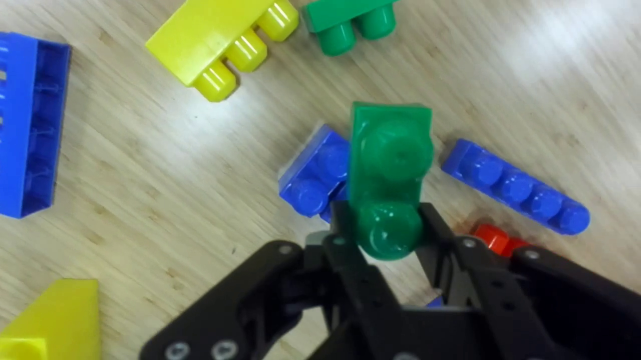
- Does the green block near (x=393, y=149) appear closer to the camera than the square blue block near (x=311, y=175) in this picture?
a. No
b. Yes
- b. Yes
- Does the spot at (x=364, y=300) appear closer to the camera than the spot at (x=254, y=138) in this picture?
a. Yes
b. No
- a. Yes
- Does the spot at (x=138, y=220) appear closer to the camera than the spot at (x=498, y=260) in this picture?
a. No
b. Yes
- a. No
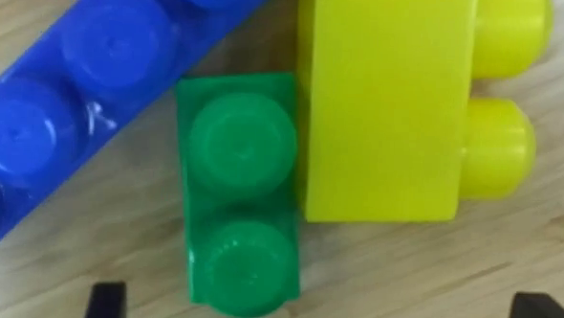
- Does the long blue brick near (x=71, y=80) appear closer to the camera than the spot at (x=556, y=79) in this picture?
a. No
b. Yes
- b. Yes
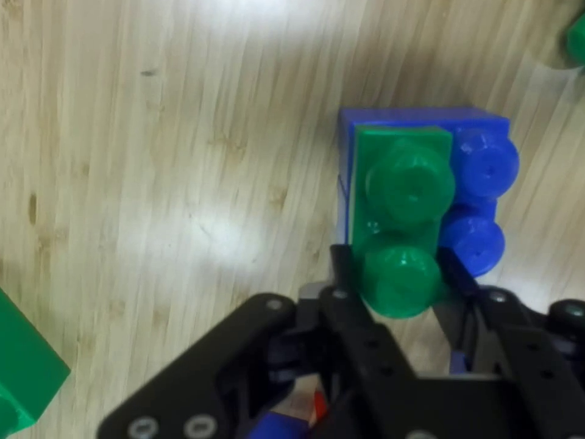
- Does the spot at (x=507, y=210) appear closer to the camera than the spot at (x=574, y=53) in this picture?
a. Yes
b. No
- b. No
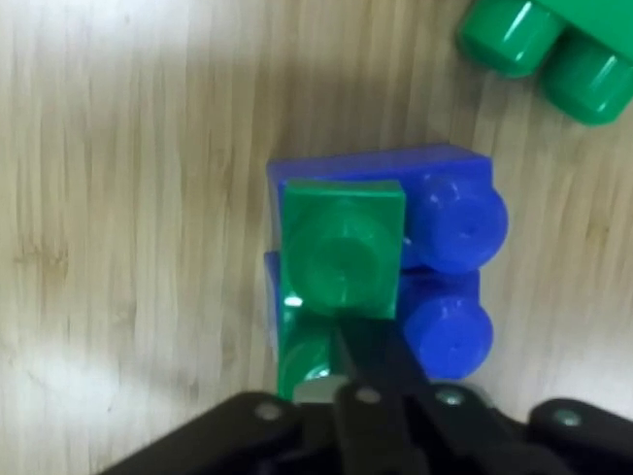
- Does the spot at (x=317, y=119) appear closer to the camera than the green block near (x=344, y=254) in this picture?
a. Yes
b. No
- b. No
